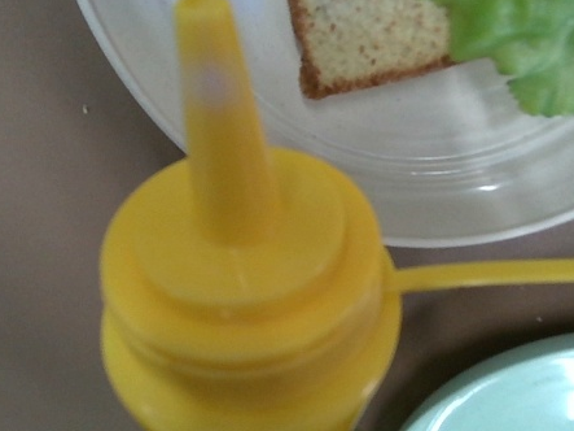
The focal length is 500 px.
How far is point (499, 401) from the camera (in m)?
0.218
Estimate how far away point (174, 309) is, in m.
0.083
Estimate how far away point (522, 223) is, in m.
0.156
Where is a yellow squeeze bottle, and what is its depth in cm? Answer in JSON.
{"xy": [252, 317], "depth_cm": 8.3}
